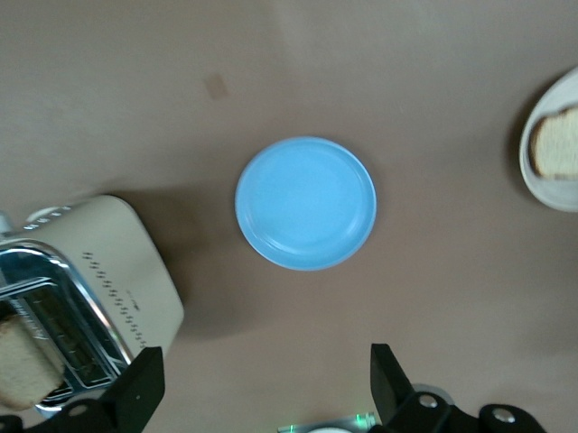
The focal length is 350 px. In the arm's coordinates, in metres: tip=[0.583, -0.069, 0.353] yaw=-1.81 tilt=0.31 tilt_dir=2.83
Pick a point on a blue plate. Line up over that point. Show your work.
Blue plate: pixel (305, 203)
Where the gripper would land: (289, 167)
Offset right in the picture ~ 0.023 m
Offset up in the picture ~ -0.055 m
Picture right, in the arm's axes = (cos(yaw), sin(yaw)) = (cos(-1.81), sin(-1.81)) = (-0.237, -0.972)
Picture up, in the arm's axes = (-sin(yaw), cos(yaw)) = (0.972, -0.237)
Move = offset right * picture right + offset up * picture up = 0.023 * (-0.237, -0.972) + (-0.055) * (0.972, -0.237) = (-0.059, -0.009) m
New position = tip + move = (0.583, -0.069) + (-0.059, -0.009) = (0.524, -0.078) m
Distance to move = sqrt((-0.059)**2 + (-0.009)**2) = 0.060 m
Lined up before the move (within 0.02 m)? 0.060 >= 0.02, so no
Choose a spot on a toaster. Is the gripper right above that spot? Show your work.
Toaster: pixel (85, 277)
Where the gripper would land: (289, 167)
Offset right in the picture ~ -0.220 m
Offset up in the picture ~ -0.078 m
Picture right, in the arm's axes = (cos(yaw), sin(yaw)) = (cos(-1.81), sin(-1.81)) = (-0.237, -0.972)
Picture up, in the arm's axes = (-sin(yaw), cos(yaw)) = (0.972, -0.237)
Move = offset right * picture right + offset up * picture up = -0.220 * (-0.237, -0.972) + (-0.078) * (0.972, -0.237) = (-0.024, 0.232) m
New position = tip + move = (0.583, -0.069) + (-0.024, 0.232) = (0.559, 0.163) m
Distance to move = sqrt((-0.024)**2 + 0.232**2) = 0.233 m
Lined up (within 0.02 m)? 0.233 >= 0.02, so no
